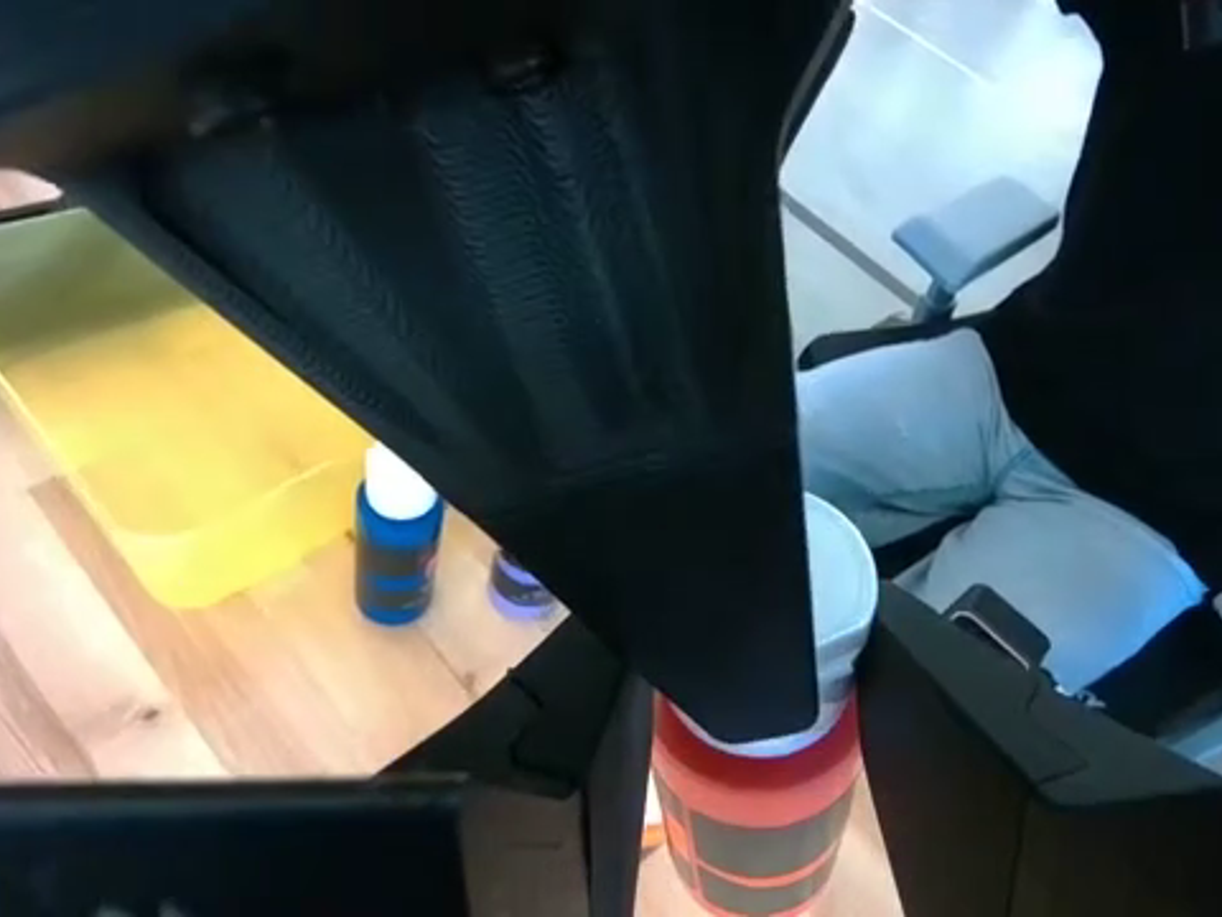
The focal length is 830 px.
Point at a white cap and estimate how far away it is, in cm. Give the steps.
Location: (398, 497)
Edge pixels: (364, 460), (420, 516)
Size in the image = √((420 - 364)² + (516 - 460)²) = 79 px
Physical size ≈ 2.9 cm
Depth = focal length · physical size / size in the image = 830 · 2.9 / 79 = 30.5 cm
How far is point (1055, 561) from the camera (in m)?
0.820
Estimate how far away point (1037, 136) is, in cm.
220.6
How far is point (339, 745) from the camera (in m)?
0.327
